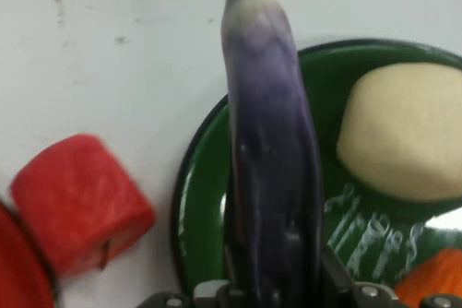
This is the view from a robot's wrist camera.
<question>If both were identical tools, which would look larger to this wrist camera, the long purple eggplant or the red block near 82,204? Format: JSON</question>
<answer>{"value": "the long purple eggplant"}</answer>
<question>Using a camera frame where z increases straight out from the lens, is the z value of the orange block near 446,280 larger than that of the long purple eggplant? Format: JSON</question>
<answer>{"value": "yes"}</answer>
<question>Would nudging the camera leftward bring the orange block near 446,280 closer to the middle of the view? Format: JSON</question>
<answer>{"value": "no"}</answer>
<question>Cropping away the lower part of the picture bit by bit, which of the red block near 82,204 or the long purple eggplant is the last to remain? Format: JSON</question>
<answer>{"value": "the long purple eggplant"}</answer>
<question>Would the horizontal pixel coordinate of the centre be smaller than that of the orange block near 446,280? Format: JSON</question>
<answer>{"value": "yes"}</answer>
<question>Is the list [the long purple eggplant, the red block near 82,204] already sorted by image x from largest to smallest, with x growing rightward? Format: JSON</question>
<answer>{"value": "yes"}</answer>
